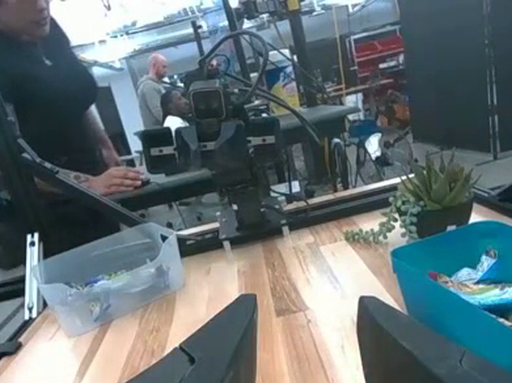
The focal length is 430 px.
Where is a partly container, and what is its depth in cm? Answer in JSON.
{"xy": [138, 254], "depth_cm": 71.4}
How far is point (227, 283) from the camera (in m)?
0.620
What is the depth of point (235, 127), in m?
0.562
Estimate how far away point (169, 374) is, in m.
0.064
